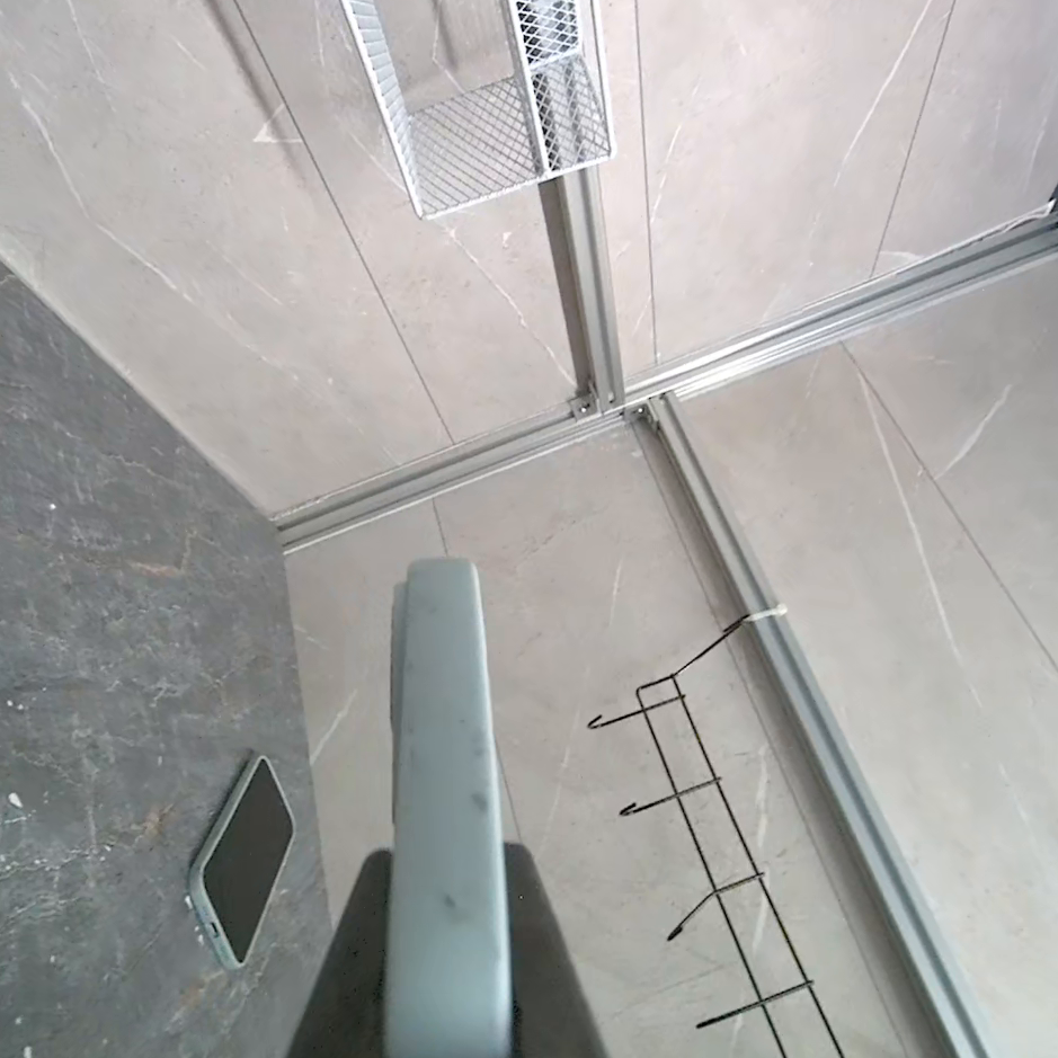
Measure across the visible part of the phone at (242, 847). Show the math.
Actual span: about 14.4 cm
Edge pixels: (209, 940), (272, 767)
Apparent span = sqrt((272 - 209)^2 + (940 - 767)^2) = 184 px
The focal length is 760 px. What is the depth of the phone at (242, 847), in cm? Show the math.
Depth = focal length * actual span / apparent span = 760 * 14.4 / 184 = 59.5 cm
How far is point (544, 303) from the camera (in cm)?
75.4
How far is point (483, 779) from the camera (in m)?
0.081
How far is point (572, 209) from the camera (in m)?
0.635
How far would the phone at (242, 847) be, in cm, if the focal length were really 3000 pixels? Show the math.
Depth = focal length * actual span / apparent span = 3000 * 14.4 / 184 = 234.8 cm
